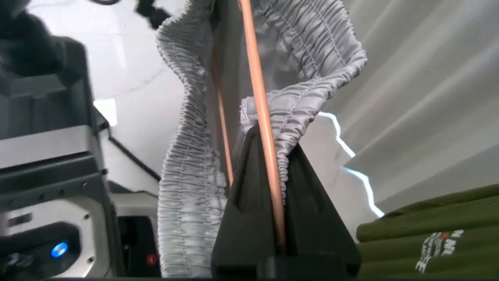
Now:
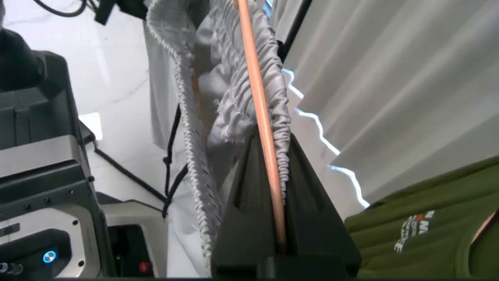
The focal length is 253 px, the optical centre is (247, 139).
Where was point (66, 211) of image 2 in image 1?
[78, 204]
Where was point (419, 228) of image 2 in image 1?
[444, 247]
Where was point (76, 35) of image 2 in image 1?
[96, 21]
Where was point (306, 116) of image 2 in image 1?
[325, 116]
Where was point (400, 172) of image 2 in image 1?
[418, 181]
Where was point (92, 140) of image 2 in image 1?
[106, 128]
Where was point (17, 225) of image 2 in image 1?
[29, 215]
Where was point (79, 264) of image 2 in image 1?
[89, 260]
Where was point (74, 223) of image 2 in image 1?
[86, 217]
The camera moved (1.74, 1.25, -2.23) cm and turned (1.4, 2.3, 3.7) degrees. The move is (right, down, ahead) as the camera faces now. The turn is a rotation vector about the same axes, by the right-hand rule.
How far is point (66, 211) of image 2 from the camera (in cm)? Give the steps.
In image 1: (78, 204)
Lens distortion: small
Corrected for the turn = (78, 204) rotated by (-1.4, -2.3, -3.7) degrees = (67, 224)
Disparity in y = 224 - 211 = 13 px
Pixels from centre = 224 - 139 = 85 px
Depth = (focal length · move down - pixels from centre · move ahead) / disparity = (253 · 1.25 - 85 · (-2.23)) / 13 = (316.25 - (-189.55)) / 13 = 505.8 / 13 = 38.9 cm
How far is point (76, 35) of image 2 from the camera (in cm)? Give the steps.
In image 1: (96, 21)
Lens distortion: small
Corrected for the turn = (96, 21) rotated by (-1.4, -2.3, -3.7) degrees = (76, 36)
Disparity in y = 36 - 35 = 1 px, too small to triangulate
Depth ≈ 152.0 cm
